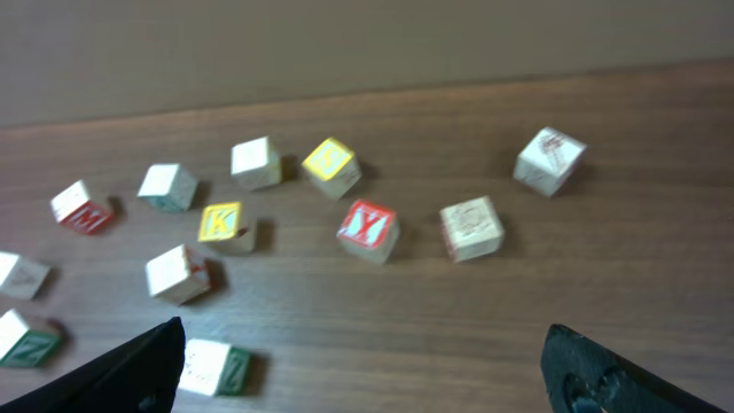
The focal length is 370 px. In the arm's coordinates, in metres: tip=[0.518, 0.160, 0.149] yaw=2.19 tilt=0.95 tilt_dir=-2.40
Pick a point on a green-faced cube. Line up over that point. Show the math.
Green-faced cube: at (29, 337)
Where the gripper would land: (408, 385)
Error right in the picture ≈ -0.274 m
Error up in the picture ≈ 0.032 m
Picture right, in the arm's axes = (cos(yaw), sin(yaw)) = (cos(2.19), sin(2.19)) = (-0.580, 0.814)
Picture up, in the arm's axes = (-sin(yaw), cos(yaw)) = (-0.814, -0.580)
Move = error right * picture right + error up * picture up = -0.274 * (-0.580, 0.814) + 0.032 * (-0.814, -0.580) = (0.133, -0.242) m
Target = tip + move = (0.518, 0.160) + (0.133, -0.242) = (0.651, -0.082) m
Distance to move = sqrt(0.133^2 + (-0.242)^2) = 0.276 m
Lined up before moving (within 0.02 m)? 0.276 >= 0.02, so no
